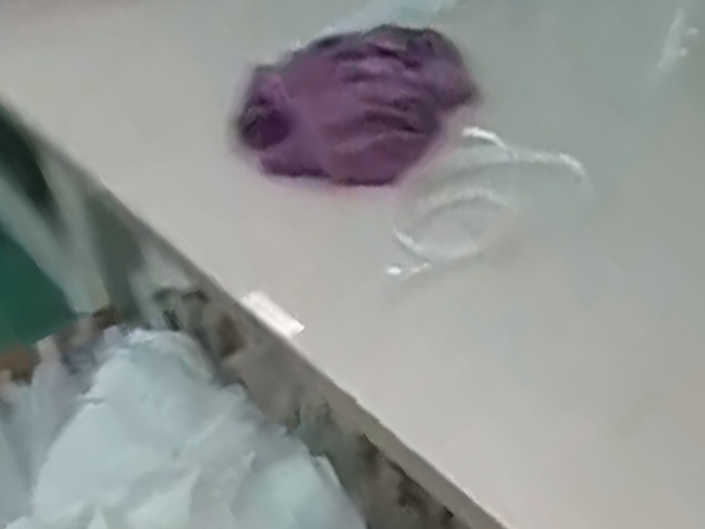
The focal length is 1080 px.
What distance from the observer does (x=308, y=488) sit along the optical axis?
0.676 meters

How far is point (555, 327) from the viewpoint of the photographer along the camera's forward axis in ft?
1.975

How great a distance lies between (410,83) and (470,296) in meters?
0.225

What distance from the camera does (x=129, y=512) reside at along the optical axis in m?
0.717

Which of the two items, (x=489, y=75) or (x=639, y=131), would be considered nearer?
(x=639, y=131)

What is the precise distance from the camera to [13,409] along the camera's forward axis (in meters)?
1.011

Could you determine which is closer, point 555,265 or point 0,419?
point 555,265

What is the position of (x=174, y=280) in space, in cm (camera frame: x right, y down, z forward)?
(-17.9, 1.6, 109.5)

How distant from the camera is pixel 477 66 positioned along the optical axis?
76.4 cm

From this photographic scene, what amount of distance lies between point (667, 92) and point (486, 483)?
11.08 inches

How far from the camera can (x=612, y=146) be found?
65.8 centimetres

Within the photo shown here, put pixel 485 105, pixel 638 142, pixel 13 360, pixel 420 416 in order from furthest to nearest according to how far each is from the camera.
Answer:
pixel 13 360
pixel 485 105
pixel 638 142
pixel 420 416

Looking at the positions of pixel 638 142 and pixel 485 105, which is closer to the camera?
pixel 638 142

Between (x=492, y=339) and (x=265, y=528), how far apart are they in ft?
0.642

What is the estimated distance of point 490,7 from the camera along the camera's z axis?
0.813 m

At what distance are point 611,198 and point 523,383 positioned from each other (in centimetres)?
12.9

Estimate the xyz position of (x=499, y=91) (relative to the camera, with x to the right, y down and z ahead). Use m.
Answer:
(0.101, -0.120, 0.738)

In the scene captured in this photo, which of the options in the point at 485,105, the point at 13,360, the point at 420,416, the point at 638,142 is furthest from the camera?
the point at 13,360

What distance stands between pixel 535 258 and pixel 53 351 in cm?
52.8

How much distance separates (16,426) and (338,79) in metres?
0.521

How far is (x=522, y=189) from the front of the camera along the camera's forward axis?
25.07 inches

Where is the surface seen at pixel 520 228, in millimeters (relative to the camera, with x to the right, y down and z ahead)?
(97, -21, 619)

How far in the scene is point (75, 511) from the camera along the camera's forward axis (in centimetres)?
72.6
